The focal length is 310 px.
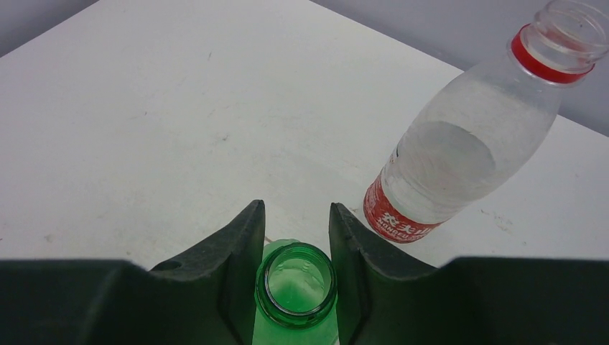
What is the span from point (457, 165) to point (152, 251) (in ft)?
0.83

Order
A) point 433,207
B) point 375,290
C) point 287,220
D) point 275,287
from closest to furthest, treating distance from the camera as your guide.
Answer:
1. point 375,290
2. point 275,287
3. point 433,207
4. point 287,220

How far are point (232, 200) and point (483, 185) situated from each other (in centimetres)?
21.9

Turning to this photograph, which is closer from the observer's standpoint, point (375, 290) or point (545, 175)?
point (375, 290)

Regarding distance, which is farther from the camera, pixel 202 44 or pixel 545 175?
pixel 202 44

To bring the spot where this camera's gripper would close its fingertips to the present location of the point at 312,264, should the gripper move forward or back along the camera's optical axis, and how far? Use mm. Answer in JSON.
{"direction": "back", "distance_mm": 28}

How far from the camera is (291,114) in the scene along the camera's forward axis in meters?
0.37

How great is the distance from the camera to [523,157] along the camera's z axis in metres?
0.15

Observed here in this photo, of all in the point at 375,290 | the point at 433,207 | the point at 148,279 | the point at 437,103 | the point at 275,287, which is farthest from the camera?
the point at 433,207

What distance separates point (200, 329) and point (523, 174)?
0.41m

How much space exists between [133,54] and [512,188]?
484 mm

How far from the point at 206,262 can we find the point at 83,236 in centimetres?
26.3

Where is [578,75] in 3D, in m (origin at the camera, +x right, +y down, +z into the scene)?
(0.110, -0.038, 0.123)

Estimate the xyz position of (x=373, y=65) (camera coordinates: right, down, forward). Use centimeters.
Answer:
(9.8, -14.6, 42.6)

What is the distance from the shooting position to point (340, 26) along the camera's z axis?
1.511 feet

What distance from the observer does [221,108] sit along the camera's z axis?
364 millimetres

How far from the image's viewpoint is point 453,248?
1.008ft

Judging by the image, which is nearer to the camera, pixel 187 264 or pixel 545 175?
pixel 187 264

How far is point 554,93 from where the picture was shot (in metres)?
0.13

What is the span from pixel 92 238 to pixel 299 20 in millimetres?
383

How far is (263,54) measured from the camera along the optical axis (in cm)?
41.5

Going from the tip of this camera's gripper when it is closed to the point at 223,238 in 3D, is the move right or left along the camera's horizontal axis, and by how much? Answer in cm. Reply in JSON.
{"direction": "left", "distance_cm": 2.2}

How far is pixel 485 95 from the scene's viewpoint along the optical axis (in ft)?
0.47

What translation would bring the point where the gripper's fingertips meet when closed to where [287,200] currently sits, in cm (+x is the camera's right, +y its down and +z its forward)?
(-1.2, 1.1, 16.5)

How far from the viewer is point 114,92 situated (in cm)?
35.9

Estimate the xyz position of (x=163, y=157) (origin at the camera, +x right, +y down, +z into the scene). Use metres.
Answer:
(-0.145, -0.016, 0.324)

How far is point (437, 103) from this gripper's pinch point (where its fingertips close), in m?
0.10
